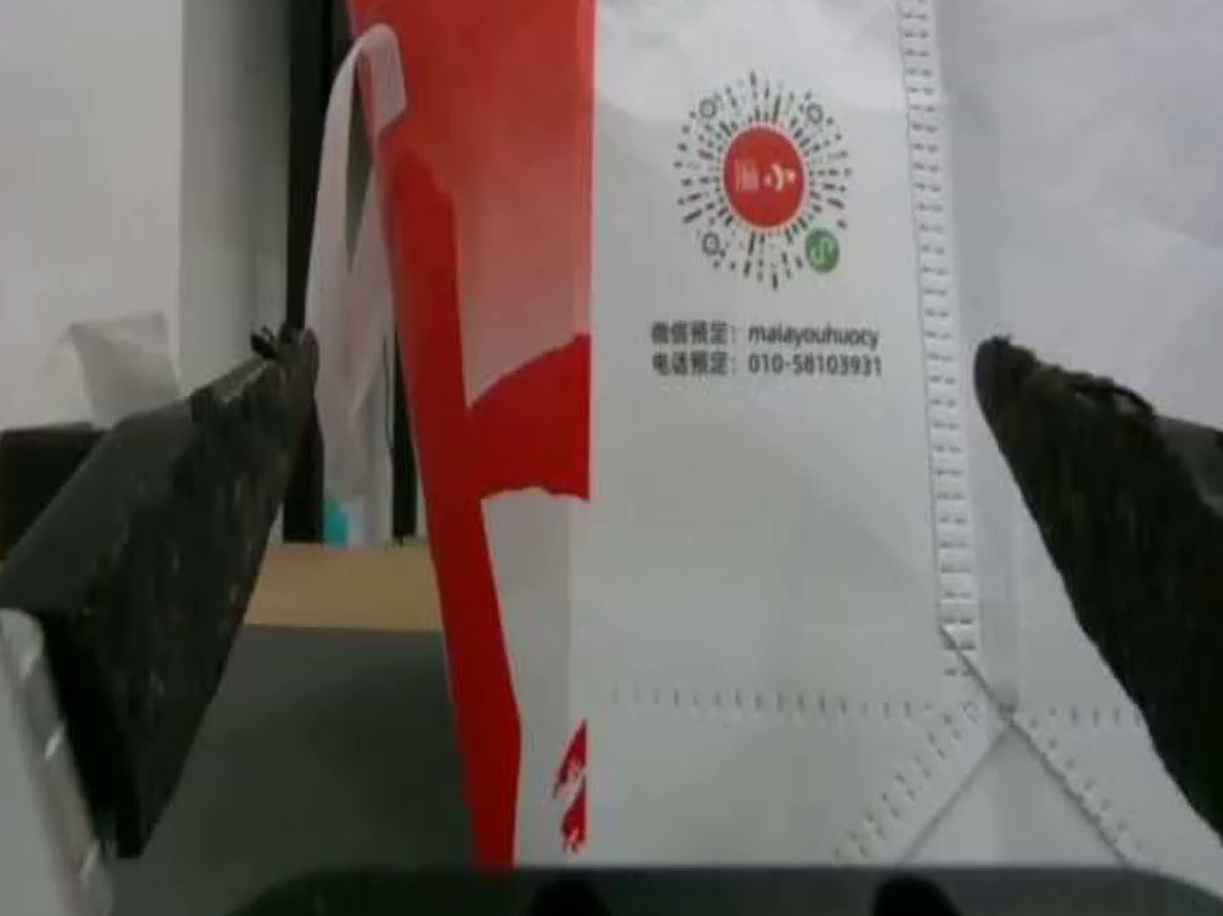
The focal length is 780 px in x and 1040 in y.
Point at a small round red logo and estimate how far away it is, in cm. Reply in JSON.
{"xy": [764, 170], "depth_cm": 20.4}
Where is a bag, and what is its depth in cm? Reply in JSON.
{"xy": [759, 620], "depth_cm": 18.8}
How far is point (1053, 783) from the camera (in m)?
0.185
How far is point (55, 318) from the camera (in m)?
0.865
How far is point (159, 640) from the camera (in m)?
0.080
